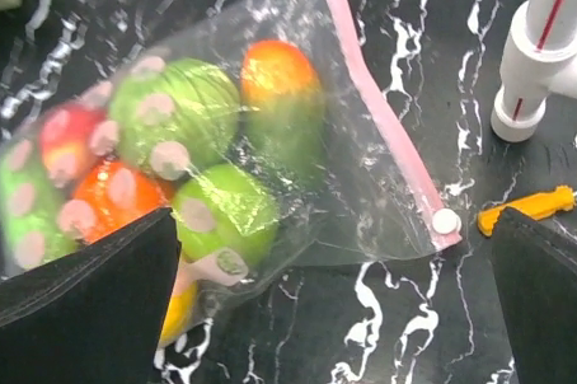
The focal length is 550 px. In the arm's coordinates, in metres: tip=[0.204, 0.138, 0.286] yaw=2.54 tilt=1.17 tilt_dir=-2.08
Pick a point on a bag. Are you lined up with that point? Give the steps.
Bag: pixel (239, 130)
Spot straight below the gripper: (414, 274)
Offset right in the picture ≈ -0.113 m
Offset up in the picture ≈ 0.099 m
Picture right, in the arm's axes = (cos(yaw), sin(yaw)) = (cos(2.54), sin(2.54)) = (-0.824, 0.566)
Picture up, in the arm's axes = (-sin(yaw), cos(yaw)) = (-0.566, -0.824)
Move = offset right × picture right + offset up × picture up = -0.113 × (-0.824, 0.566) + 0.099 × (-0.566, -0.824) = (0.037, -0.146) m
Goal = tip + move = (0.204, 0.138) + (0.037, -0.146) = (0.241, -0.008) m
Length of the move = √(0.037² + (-0.146)²) = 0.151 m
Lined up (within 0.02 m)? 0.151 ≥ 0.02, so no
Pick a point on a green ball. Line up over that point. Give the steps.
Green ball: pixel (225, 206)
Spot straight below the gripper: (414, 274)
Offset right in the picture ≈ -0.115 m
Offset up in the picture ≈ 0.042 m
Picture right, in the arm's axes = (cos(yaw), sin(yaw)) = (cos(2.54), sin(2.54)) = (-0.824, 0.566)
Picture up, in the arm's axes = (-sin(yaw), cos(yaw)) = (-0.566, -0.824)
Move = offset right × picture right + offset up × picture up = -0.115 × (-0.824, 0.566) + 0.042 × (-0.566, -0.824) = (0.071, -0.100) m
Goal = tip + move = (0.204, 0.138) + (0.071, -0.100) = (0.275, 0.038) m
Length of the move = √(0.071² + (-0.100)²) = 0.123 m
Lined up to begin with (within 0.02 m)? 0.123 ≥ 0.02, so no
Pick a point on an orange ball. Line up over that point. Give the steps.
Orange ball: pixel (116, 193)
Spot straight below the gripper: (414, 274)
Offset right in the picture ≈ -0.183 m
Offset up in the picture ≈ 0.050 m
Picture right, in the arm's axes = (cos(yaw), sin(yaw)) = (cos(2.54), sin(2.54)) = (-0.824, 0.566)
Picture up, in the arm's axes = (-sin(yaw), cos(yaw)) = (-0.566, -0.824)
Move = offset right × picture right + offset up × picture up = -0.183 × (-0.824, 0.566) + 0.050 × (-0.566, -0.824) = (0.122, -0.145) m
Goal = tip + move = (0.204, 0.138) + (0.122, -0.145) = (0.326, -0.007) m
Length of the move = √(0.122² + (-0.145)²) = 0.189 m
Lined up to begin with (within 0.02 m)? 0.189 ≥ 0.02, so no
